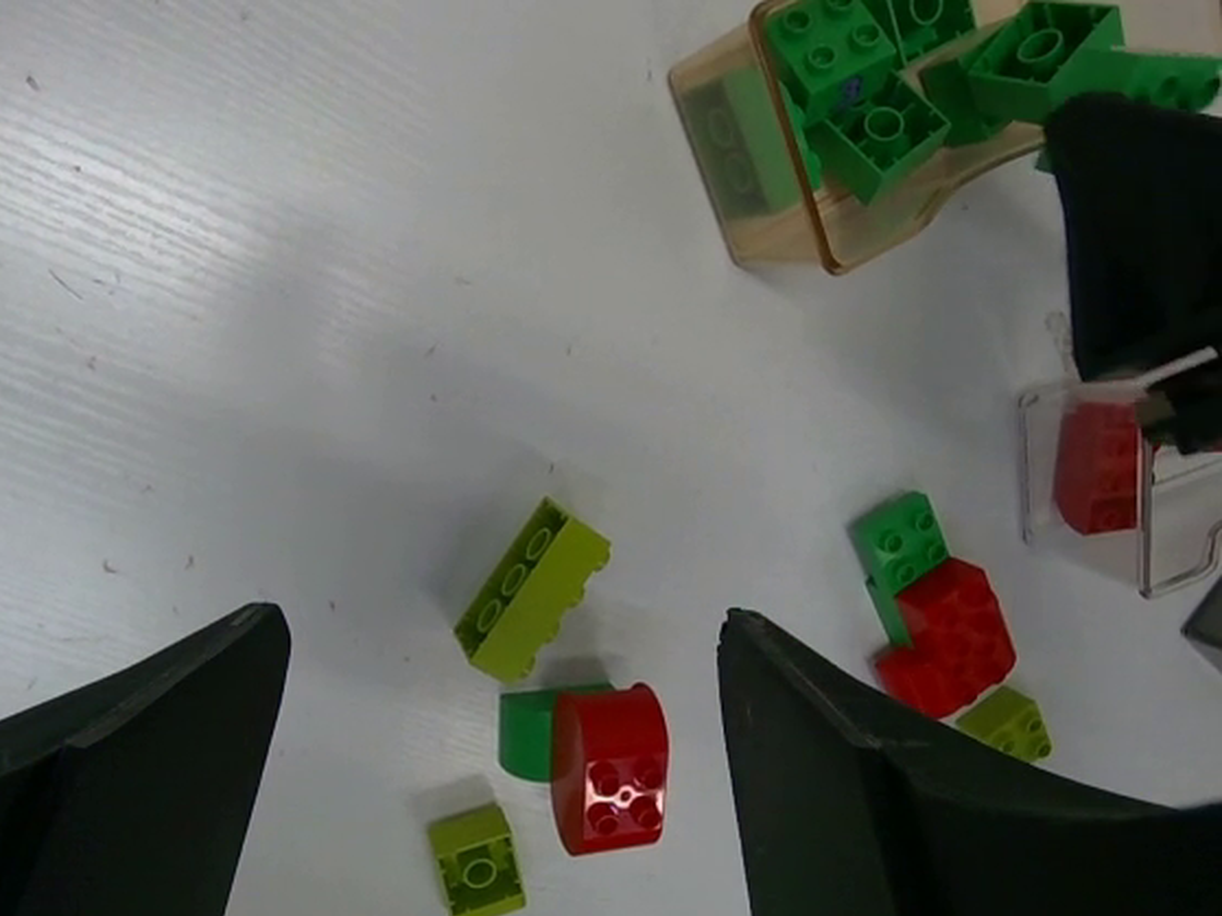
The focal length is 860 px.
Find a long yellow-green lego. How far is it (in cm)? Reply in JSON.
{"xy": [534, 584], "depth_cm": 30.0}
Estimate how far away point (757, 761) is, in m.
0.12
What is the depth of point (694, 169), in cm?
30.8
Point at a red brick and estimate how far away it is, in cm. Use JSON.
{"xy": [1091, 468], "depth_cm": 36.9}
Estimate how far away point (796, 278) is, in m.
0.33
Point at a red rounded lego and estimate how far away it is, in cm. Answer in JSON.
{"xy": [606, 768], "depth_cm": 29.7}
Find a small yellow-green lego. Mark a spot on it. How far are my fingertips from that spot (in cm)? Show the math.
Where the fingertips would meet: pixel (487, 628), depth: about 14.9 cm
Small yellow-green lego: pixel (477, 860), depth: about 33.7 cm
Forward = object depth - fingertip depth = 33.7 - 14.9 = 18.8 cm
Right of the fingertips: about -1.2 cm
Down from the fingertips: about 11.2 cm
Total distance = sqrt(forward^2 + right^2 + down^2) = sqrt(18.8^2 + (-1.2)^2 + 11.2^2) = 21.9 cm
